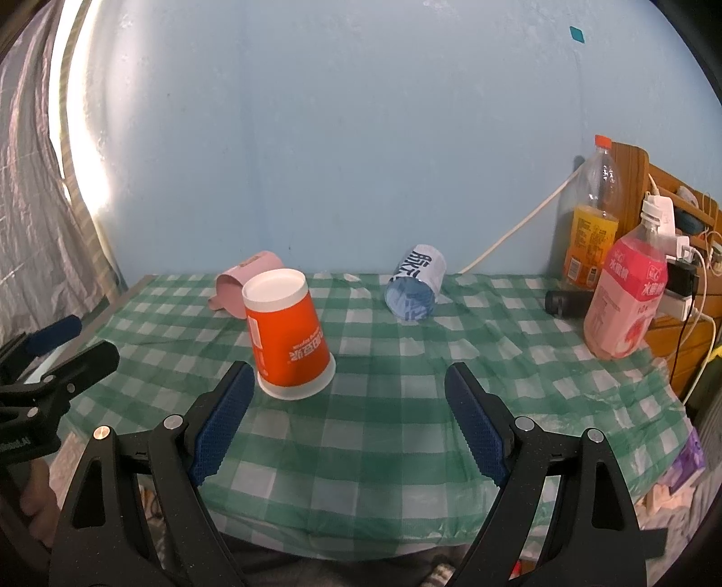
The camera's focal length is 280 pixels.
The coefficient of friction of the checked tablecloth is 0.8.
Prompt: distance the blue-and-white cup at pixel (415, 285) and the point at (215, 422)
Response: 29 cm

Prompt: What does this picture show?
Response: A table covered with a green-and-white checked cloth holds several cups and bottles in front of a light blue wall, with black gripper jaws in the foreground.

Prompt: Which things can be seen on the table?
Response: Pink cup, orange-and-white cup, blue-and-white cup, bottles, checked tablecloth

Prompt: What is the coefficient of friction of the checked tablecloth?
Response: 0.8

